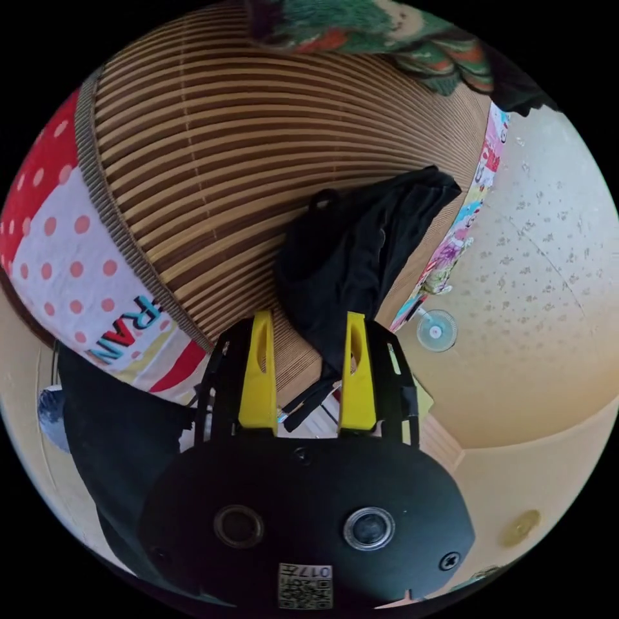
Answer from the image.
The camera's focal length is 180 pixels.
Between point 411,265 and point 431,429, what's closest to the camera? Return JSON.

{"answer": "point 411,265"}

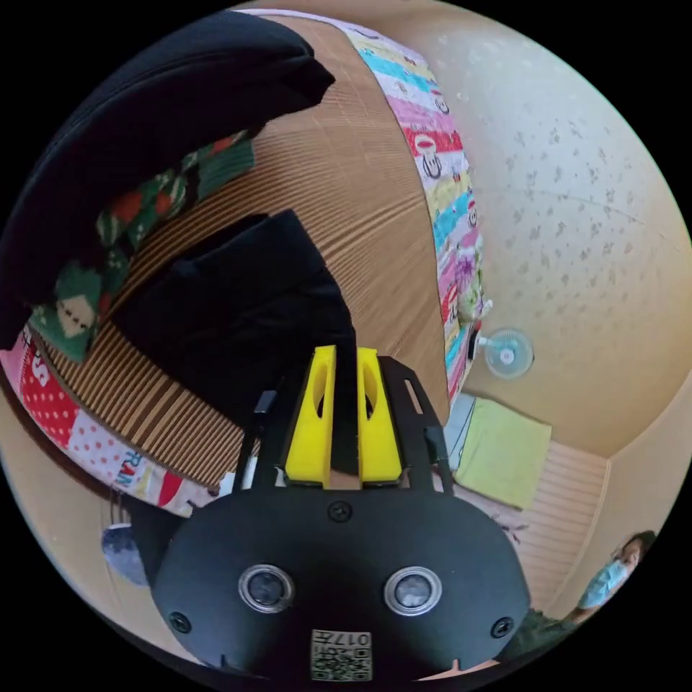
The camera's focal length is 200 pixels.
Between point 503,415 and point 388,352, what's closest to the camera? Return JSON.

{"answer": "point 388,352"}

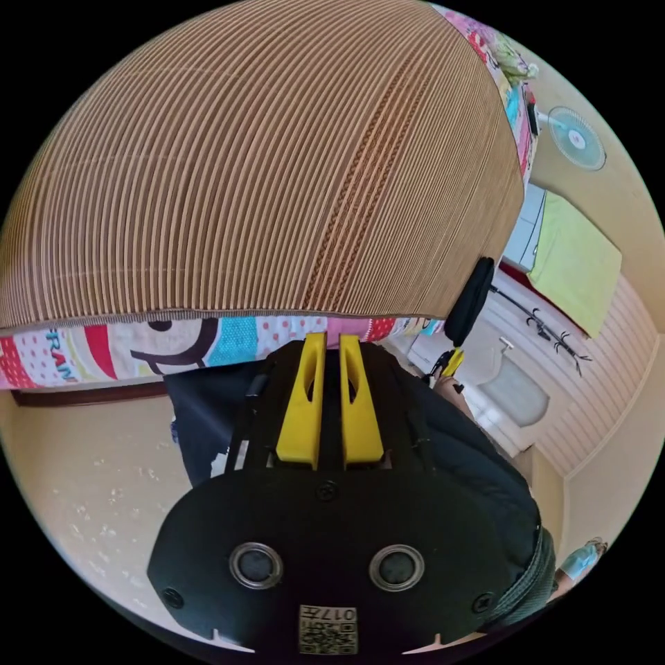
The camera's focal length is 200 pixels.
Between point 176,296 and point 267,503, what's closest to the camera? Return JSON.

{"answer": "point 267,503"}

